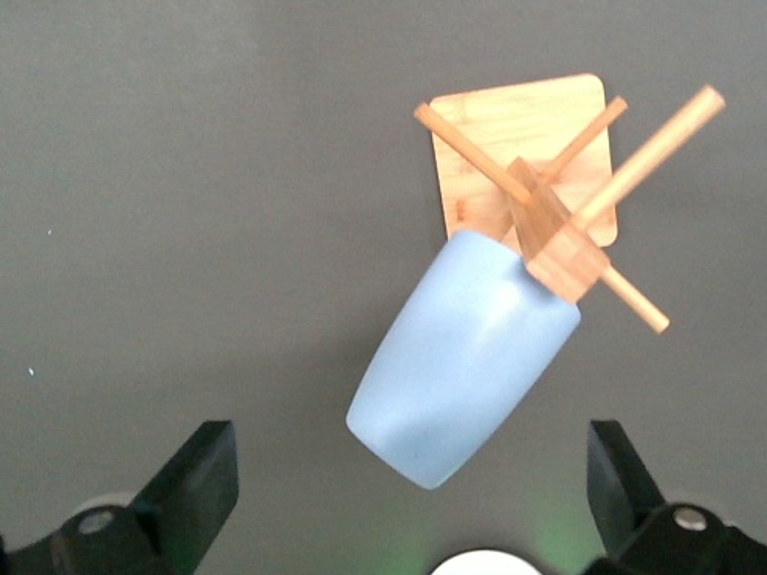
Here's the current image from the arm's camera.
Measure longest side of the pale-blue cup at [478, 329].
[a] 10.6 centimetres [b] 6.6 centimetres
[a] 10.6 centimetres
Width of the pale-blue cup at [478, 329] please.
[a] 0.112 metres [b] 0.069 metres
[b] 0.069 metres
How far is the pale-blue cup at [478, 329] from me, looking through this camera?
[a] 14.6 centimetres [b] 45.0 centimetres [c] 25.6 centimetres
[c] 25.6 centimetres
